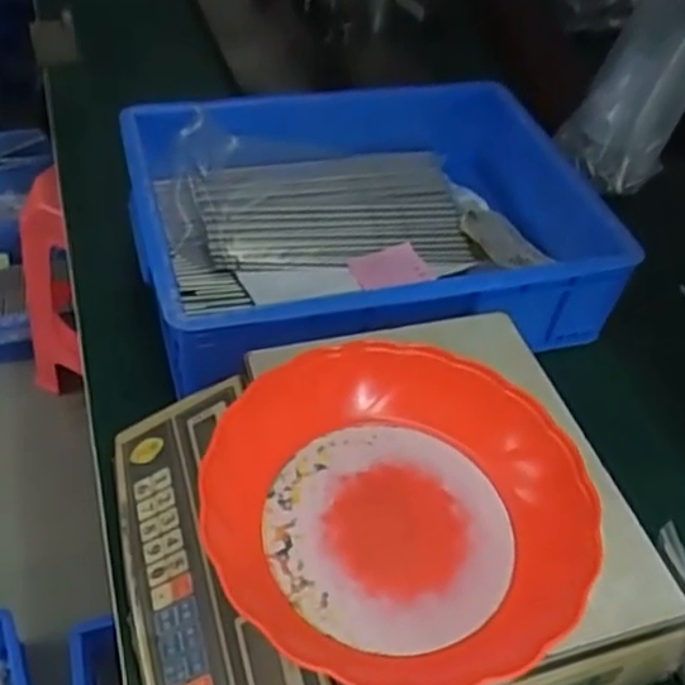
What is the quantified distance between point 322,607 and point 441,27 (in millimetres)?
892

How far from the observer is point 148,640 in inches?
18.63

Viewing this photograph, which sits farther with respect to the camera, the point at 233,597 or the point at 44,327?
the point at 44,327

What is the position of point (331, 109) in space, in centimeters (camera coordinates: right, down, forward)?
(-1.1, -22.8, 76.3)

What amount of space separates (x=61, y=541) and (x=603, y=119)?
1.19 metres

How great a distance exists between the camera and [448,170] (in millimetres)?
831

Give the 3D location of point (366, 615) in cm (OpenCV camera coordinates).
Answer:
(1.3, 14.6, 42.3)

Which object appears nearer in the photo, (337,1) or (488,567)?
(488,567)

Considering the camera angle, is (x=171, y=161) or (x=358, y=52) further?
(x=358, y=52)

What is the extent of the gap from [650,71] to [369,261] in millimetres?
357

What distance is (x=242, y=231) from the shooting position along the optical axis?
716 mm

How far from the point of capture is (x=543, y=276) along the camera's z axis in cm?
63.5

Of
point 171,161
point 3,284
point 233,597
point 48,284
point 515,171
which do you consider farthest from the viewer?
point 3,284

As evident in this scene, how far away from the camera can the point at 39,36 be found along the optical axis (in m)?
0.89

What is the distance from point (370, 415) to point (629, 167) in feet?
1.68

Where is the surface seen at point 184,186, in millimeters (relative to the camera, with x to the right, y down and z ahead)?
(-148, -146, 732)

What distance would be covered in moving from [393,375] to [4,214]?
1.25m

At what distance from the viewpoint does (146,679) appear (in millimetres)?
466

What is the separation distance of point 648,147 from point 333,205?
353 millimetres

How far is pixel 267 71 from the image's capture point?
0.99m

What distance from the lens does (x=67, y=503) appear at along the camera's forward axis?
146.9 centimetres

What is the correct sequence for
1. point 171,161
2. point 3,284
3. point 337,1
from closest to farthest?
point 171,161
point 337,1
point 3,284

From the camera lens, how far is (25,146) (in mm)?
1547
